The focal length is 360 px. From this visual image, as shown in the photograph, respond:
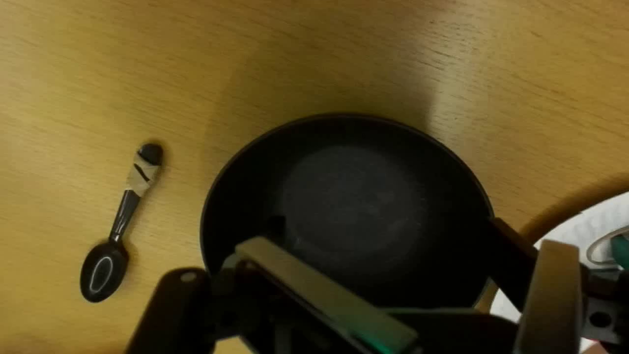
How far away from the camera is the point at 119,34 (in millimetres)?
233

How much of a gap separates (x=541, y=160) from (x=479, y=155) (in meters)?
0.041

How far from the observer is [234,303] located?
110 millimetres

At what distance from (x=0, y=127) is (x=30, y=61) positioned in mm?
62

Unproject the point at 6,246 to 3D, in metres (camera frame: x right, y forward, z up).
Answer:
(-0.268, 0.312, -0.058)

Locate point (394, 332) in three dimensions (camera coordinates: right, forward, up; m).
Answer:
(0.016, 0.075, -0.032)

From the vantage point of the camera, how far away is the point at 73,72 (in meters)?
0.246

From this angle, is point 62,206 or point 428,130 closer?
point 428,130

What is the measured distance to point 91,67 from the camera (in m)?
0.244

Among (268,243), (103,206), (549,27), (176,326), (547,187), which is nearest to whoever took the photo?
(176,326)

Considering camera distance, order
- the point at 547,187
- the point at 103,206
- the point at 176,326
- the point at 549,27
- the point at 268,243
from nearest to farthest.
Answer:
the point at 176,326, the point at 268,243, the point at 549,27, the point at 547,187, the point at 103,206

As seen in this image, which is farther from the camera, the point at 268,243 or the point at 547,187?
the point at 547,187

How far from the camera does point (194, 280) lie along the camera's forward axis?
0.101 metres

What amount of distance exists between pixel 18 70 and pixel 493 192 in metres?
0.342

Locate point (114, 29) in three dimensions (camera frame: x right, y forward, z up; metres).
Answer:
(-0.130, 0.232, 0.097)

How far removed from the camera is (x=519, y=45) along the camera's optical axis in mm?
217

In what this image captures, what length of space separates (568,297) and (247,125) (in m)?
0.206

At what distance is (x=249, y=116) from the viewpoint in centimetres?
24.9

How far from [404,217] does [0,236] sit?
0.338m

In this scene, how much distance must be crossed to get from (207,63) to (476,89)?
175 millimetres

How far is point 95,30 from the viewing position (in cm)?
23.3

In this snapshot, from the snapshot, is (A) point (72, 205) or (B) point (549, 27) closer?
(B) point (549, 27)

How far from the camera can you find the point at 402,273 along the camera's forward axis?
27.0 cm
